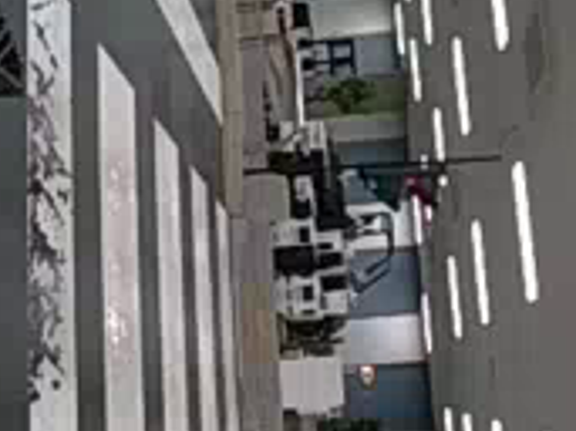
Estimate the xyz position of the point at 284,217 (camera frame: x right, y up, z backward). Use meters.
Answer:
(-0.031, -0.030, -7.163)

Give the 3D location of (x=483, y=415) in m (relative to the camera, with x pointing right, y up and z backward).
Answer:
(2.502, -2.573, -9.152)

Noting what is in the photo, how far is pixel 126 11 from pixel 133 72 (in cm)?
32.8

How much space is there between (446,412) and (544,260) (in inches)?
278.53

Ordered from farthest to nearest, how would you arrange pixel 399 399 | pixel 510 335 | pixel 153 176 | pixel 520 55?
pixel 399 399
pixel 510 335
pixel 520 55
pixel 153 176

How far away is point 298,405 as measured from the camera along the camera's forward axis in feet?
28.500

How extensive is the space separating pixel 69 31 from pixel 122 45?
75.8cm

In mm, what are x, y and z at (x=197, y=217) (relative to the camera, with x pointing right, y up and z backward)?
(-656, -22, -5334)

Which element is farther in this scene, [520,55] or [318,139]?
[318,139]

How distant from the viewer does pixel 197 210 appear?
535.3 cm

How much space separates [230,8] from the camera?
7.261 metres

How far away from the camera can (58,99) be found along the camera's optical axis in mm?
2900

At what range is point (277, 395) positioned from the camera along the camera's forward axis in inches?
289.71

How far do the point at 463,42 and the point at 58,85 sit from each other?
22.950ft

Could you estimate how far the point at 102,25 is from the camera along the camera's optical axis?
3592 mm

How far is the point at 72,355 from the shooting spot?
2.762 meters

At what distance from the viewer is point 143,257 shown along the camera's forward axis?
12.575 ft

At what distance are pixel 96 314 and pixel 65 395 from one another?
0.477m

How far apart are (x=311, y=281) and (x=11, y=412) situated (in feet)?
23.894

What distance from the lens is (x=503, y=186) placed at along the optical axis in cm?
746.2

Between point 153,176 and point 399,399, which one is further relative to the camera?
point 399,399

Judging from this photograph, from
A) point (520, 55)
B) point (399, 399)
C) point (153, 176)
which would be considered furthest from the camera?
point (399, 399)
